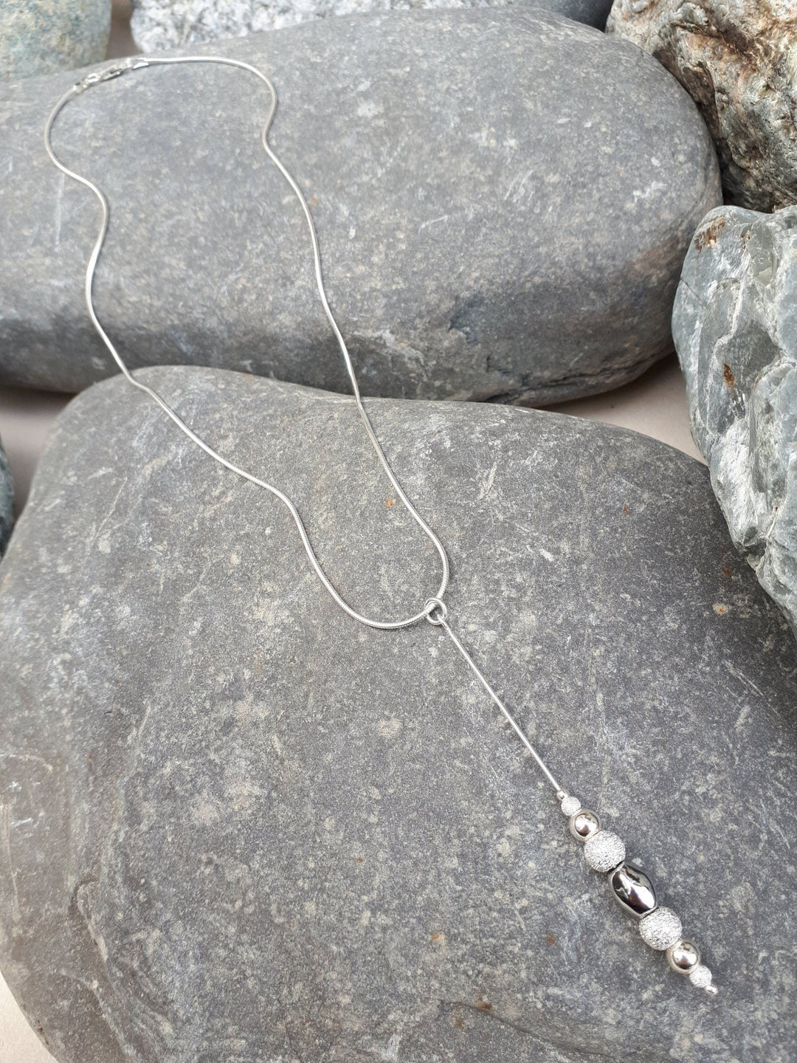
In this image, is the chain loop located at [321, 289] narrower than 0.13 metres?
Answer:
Yep
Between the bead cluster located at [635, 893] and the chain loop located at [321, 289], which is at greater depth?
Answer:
chain loop
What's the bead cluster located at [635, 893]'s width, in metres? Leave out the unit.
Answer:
0.006
